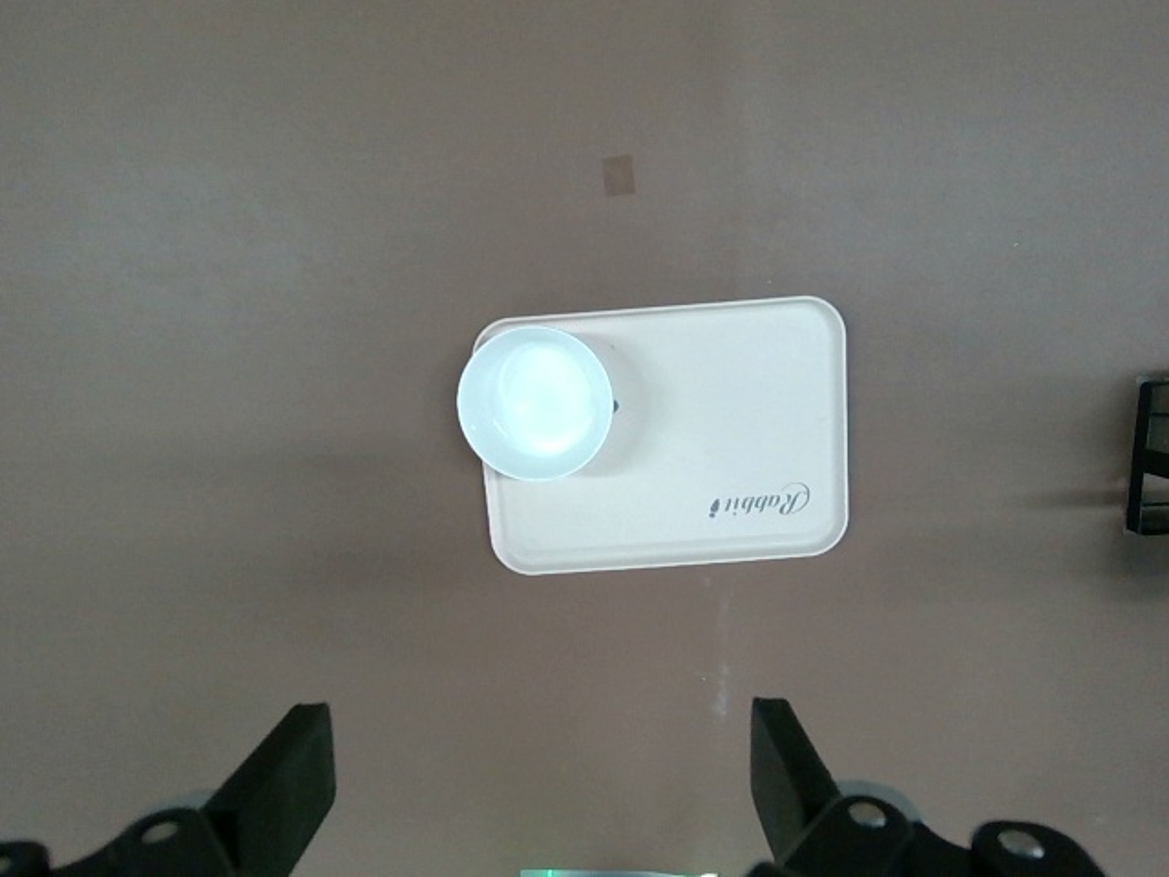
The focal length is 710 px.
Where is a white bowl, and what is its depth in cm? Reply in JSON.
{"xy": [534, 388], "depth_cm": 57.4}
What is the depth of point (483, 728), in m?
0.645
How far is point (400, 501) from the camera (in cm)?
61.1
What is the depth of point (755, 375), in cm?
58.6
